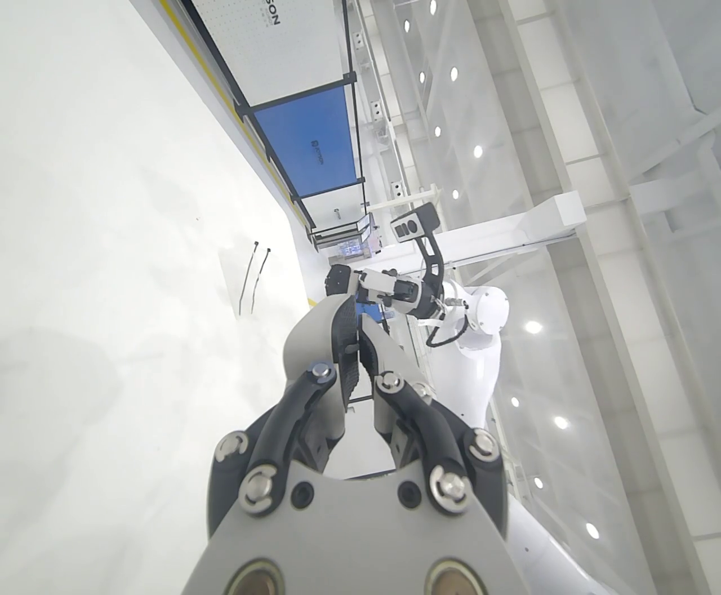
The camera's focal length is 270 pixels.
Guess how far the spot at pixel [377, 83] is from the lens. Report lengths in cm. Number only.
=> 455.5
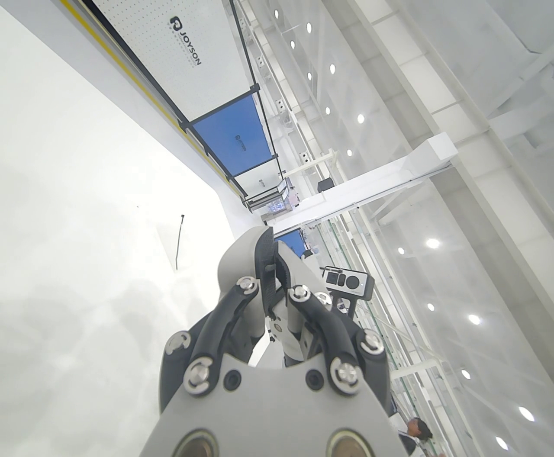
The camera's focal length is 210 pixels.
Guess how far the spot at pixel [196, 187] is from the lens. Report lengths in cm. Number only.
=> 59.1
